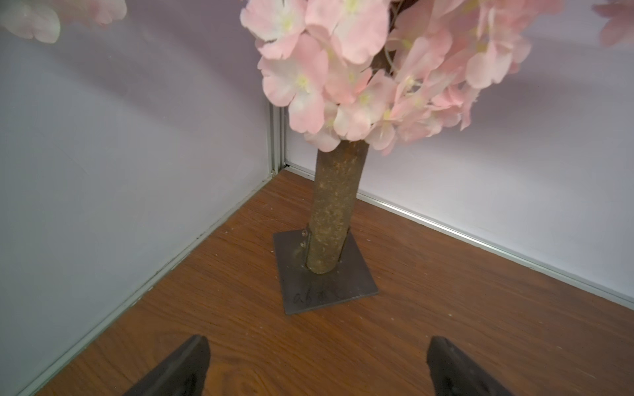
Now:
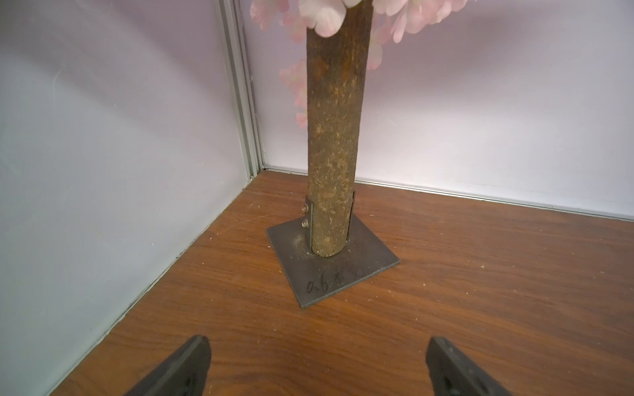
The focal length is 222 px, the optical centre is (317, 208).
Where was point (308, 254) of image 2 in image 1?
[302, 267]
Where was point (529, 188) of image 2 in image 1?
[528, 246]
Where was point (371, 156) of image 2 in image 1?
[383, 179]
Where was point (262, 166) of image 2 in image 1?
[283, 163]
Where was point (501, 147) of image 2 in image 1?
[509, 202]
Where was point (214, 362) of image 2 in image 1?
[212, 345]
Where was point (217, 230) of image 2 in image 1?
[232, 225]
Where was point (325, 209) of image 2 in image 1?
[320, 240]
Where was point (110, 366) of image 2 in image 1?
[140, 325]
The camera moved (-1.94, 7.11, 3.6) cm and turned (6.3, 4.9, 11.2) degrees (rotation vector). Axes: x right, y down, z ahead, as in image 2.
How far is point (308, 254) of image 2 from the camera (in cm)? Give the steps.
Match in image 1: (302, 267)
Lens distortion: small
Corrected for the turn = (302, 267) rotated by (-6.3, -4.9, -11.2) degrees = (297, 298)
Parallax in y = 298 - 254 = 44 px
Pixels from centre = 298 - 208 = 90 px
Depth = (focal length × move down - pixels from centre × move ahead) / parallax = (222 × 7.11 - 90 × 3.6) / 44 = (1578.42 - 324) / 44 = 1254.42 / 44 = 28.5 cm
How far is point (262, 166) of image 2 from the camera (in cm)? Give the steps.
Match in image 1: (283, 163)
Lens distortion: small
Corrected for the turn = (283, 163) rotated by (-6.3, -4.9, -11.2) degrees = (258, 197)
Parallax in y = 197 - 166 = 31 px
Pixels from centre = 197 - 208 = -11 px
Depth = (focal length × move down - pixels from centre × move ahead) / parallax = (222 × 7.11 - (-11) × 3.6) / 31 = (1578.42 - (-39.6)) / 31 = 1618.02 / 31 = 52.2 cm
